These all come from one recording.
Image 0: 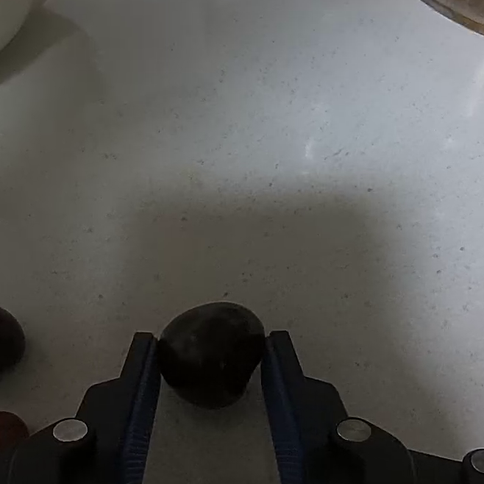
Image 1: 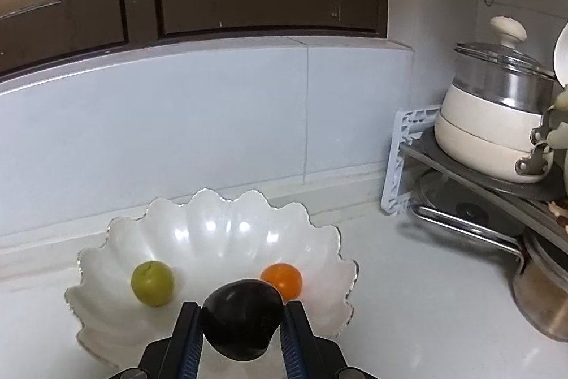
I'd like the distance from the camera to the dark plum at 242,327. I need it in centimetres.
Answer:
About 10.9 centimeters from the camera.
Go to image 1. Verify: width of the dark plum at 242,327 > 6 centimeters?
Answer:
No.
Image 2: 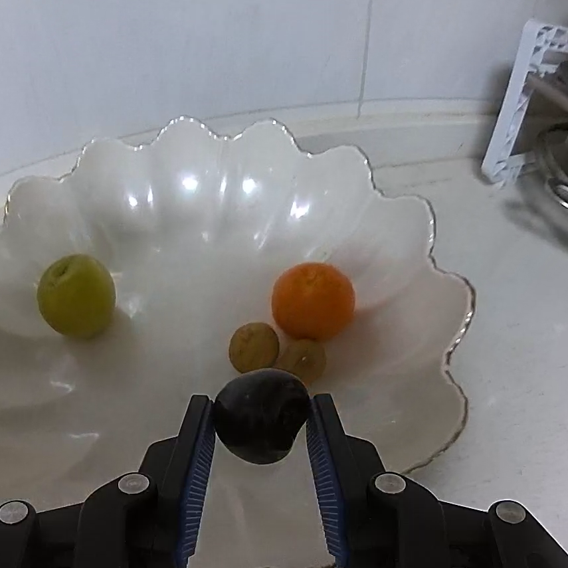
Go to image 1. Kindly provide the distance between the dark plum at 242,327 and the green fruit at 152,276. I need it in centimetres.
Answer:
They're about 25.9 centimeters apart.
